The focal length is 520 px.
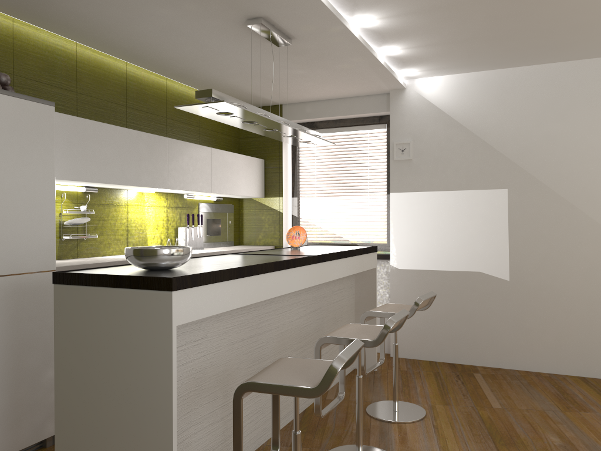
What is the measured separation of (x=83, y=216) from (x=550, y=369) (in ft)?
13.6

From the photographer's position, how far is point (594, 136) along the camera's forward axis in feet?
14.7

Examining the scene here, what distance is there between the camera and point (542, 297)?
15.3 feet

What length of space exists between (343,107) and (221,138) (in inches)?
53.9

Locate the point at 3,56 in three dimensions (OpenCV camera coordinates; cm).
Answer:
(-192, -109, 336)

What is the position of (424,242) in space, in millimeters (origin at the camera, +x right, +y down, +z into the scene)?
(1206, 169, 5079)

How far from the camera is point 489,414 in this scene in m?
3.64

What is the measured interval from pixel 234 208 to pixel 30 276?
3084mm

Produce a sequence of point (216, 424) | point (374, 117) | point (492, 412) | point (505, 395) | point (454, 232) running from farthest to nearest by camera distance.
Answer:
point (374, 117), point (454, 232), point (505, 395), point (492, 412), point (216, 424)

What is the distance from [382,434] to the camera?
332cm

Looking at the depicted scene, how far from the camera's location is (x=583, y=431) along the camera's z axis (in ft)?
11.0

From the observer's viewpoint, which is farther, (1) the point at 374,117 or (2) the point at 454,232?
(1) the point at 374,117

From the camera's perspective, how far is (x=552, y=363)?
4.62 metres

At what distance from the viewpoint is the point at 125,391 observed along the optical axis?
7.08 feet

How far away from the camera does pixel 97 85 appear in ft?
13.4

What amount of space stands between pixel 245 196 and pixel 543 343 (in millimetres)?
3215

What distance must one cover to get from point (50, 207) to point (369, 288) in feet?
9.06

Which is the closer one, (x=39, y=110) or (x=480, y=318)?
(x=39, y=110)

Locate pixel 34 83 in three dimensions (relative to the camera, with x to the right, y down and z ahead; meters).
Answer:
(-1.82, -0.97, 3.56)

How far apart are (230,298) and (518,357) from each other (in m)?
3.36

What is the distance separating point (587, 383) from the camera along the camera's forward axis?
14.2 feet

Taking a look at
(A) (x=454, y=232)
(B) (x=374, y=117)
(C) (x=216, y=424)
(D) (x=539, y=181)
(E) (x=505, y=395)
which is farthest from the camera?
(B) (x=374, y=117)

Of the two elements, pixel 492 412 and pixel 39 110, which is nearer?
pixel 39 110
